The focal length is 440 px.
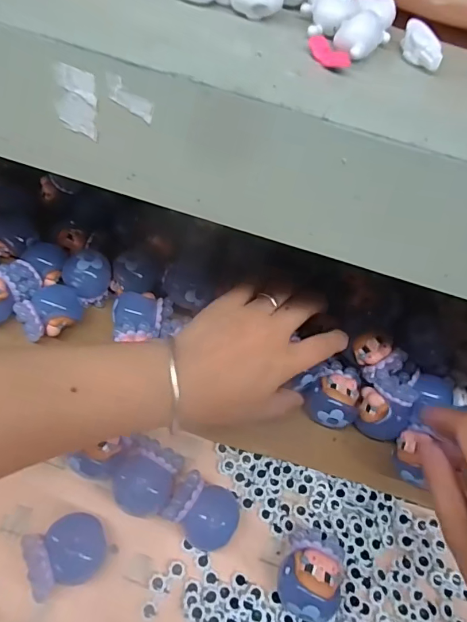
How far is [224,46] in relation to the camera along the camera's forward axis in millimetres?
176

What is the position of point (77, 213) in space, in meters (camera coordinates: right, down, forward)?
(-0.152, -0.095, 0.425)

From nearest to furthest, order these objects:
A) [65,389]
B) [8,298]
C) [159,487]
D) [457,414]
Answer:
1. [65,389]
2. [457,414]
3. [159,487]
4. [8,298]

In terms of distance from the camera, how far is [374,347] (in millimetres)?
346

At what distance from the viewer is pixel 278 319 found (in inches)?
11.72

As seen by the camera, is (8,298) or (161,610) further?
(8,298)

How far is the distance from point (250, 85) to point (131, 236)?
0.279 m

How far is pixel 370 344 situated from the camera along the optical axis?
347mm

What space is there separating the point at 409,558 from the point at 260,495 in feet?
0.383

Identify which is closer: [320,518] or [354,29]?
[354,29]

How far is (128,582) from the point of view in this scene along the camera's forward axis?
0.972 ft

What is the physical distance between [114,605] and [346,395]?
0.713ft

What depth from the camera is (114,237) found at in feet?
1.358

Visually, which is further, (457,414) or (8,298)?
(8,298)

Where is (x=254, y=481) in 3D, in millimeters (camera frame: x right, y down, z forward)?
(16, 132, 346)

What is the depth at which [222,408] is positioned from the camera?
274 millimetres

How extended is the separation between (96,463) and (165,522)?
0.065 m

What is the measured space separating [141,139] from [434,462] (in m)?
0.242

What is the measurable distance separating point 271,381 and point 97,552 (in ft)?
0.509

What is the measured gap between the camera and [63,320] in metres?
0.359

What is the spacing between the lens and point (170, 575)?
300 millimetres

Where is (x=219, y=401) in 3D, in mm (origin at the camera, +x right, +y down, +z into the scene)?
(-9, 55, 273)

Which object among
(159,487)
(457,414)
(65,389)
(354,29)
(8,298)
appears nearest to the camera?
(354,29)
